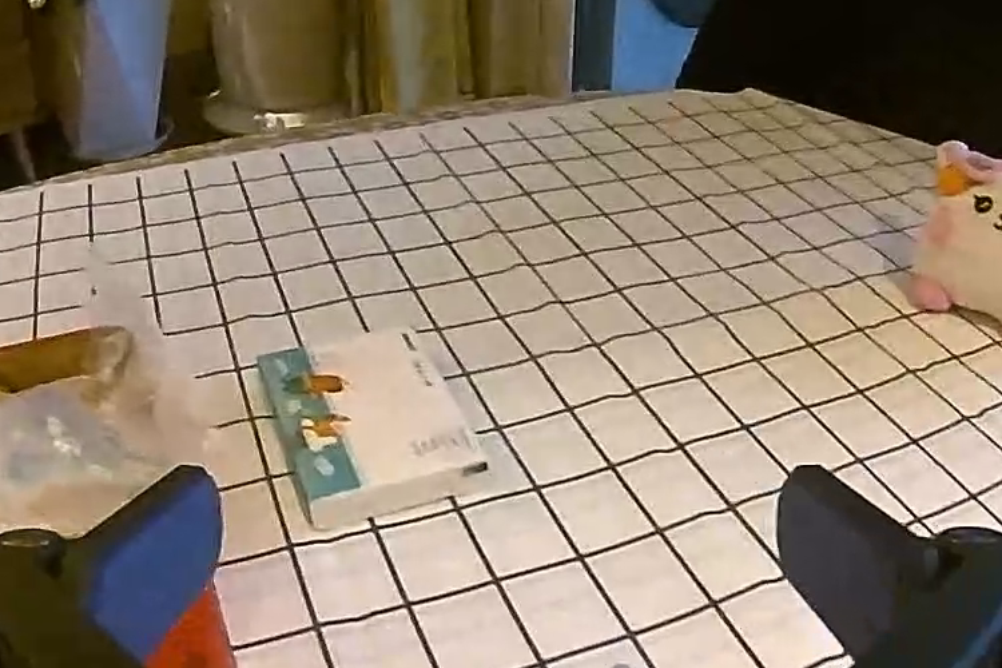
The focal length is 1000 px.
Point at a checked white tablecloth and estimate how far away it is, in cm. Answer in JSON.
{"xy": [645, 287], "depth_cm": 61.5}
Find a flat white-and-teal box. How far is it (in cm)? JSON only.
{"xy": [374, 428], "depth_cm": 45.7}
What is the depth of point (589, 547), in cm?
42.0
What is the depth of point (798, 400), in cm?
51.2
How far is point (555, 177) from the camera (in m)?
0.755
